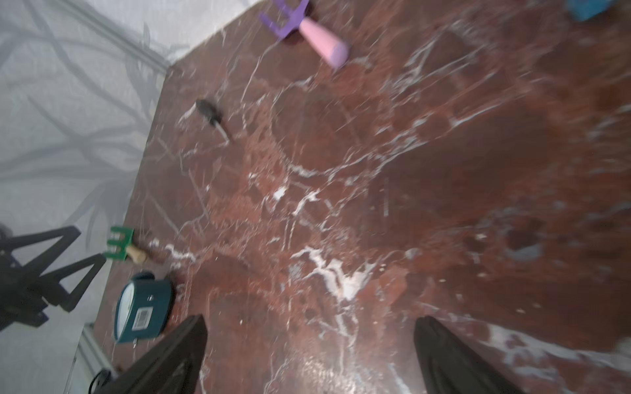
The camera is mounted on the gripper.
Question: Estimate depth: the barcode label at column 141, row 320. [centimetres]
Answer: 34 centimetres

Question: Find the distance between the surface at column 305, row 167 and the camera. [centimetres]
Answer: 27 centimetres

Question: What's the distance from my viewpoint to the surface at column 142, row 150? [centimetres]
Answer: 68 centimetres

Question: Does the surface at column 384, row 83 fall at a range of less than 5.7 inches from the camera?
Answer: no

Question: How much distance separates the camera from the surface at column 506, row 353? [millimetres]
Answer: 143 millimetres

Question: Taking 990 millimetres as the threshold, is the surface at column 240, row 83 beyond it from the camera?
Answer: no

